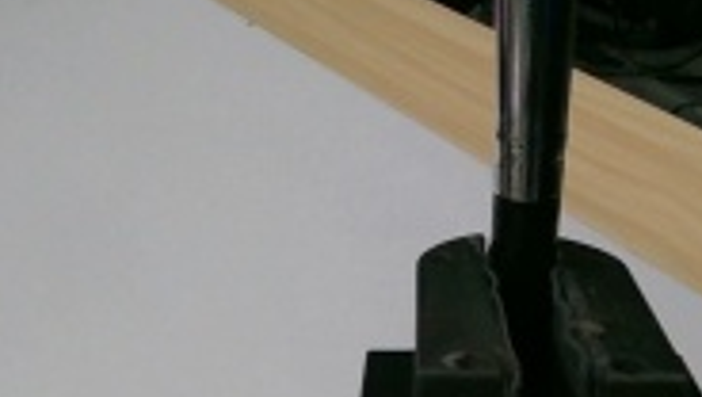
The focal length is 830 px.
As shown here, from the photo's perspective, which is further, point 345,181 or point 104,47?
point 104,47

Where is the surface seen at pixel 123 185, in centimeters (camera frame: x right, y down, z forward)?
(-11.0, -0.6, 42.2)

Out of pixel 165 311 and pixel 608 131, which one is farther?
pixel 608 131

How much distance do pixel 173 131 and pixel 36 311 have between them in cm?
11.7

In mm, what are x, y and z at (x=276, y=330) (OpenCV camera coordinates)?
(-29, 54, 338)

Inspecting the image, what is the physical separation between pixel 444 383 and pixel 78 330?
0.315 m

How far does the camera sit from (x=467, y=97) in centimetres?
44.7

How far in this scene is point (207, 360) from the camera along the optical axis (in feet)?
1.097

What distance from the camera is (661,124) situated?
1.329ft

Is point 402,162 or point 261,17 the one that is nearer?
point 402,162

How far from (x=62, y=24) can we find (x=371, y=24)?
193 mm

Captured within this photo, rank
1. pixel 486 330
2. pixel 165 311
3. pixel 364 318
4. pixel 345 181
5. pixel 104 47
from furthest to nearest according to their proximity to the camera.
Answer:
pixel 104 47
pixel 345 181
pixel 165 311
pixel 364 318
pixel 486 330

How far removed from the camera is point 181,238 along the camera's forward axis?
386mm

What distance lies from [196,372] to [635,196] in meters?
0.210

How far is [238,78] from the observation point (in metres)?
0.461

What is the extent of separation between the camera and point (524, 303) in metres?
0.093

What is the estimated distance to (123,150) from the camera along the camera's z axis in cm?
44.1

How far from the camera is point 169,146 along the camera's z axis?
0.434 m

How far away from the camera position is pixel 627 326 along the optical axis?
81mm

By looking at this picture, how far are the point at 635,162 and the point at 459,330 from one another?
1.101 ft

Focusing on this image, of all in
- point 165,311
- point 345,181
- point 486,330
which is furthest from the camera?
point 345,181

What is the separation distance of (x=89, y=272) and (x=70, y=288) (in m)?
0.010

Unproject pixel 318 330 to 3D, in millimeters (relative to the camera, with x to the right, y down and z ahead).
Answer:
(-12, 53, 333)
